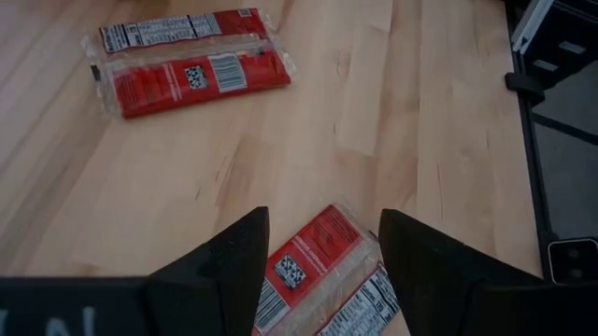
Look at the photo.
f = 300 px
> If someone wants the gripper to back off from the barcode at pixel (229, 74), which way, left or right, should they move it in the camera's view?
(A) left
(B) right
(B)
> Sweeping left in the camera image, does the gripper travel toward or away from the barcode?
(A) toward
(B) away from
(A)
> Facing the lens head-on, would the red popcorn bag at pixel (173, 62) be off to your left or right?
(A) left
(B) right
(B)
